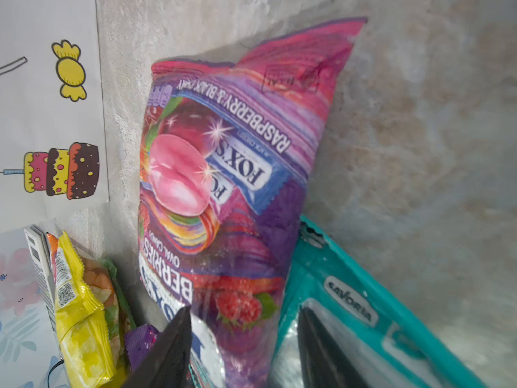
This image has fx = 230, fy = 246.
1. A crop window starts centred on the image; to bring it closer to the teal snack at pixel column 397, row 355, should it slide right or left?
right
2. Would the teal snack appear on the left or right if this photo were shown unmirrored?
right
